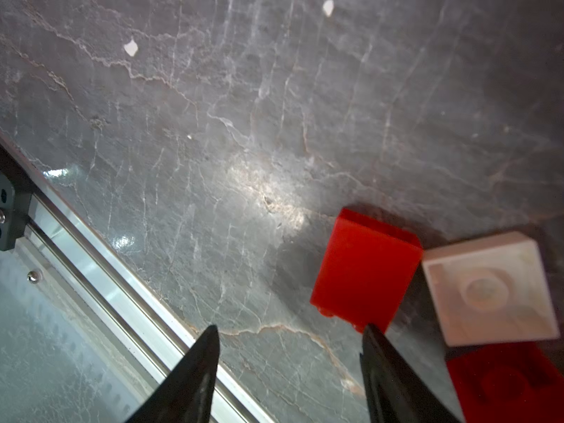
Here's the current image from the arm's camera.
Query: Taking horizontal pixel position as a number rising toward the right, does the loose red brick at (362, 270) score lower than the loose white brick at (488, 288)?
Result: yes
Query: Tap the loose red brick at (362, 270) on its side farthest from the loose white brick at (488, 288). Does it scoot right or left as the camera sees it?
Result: right
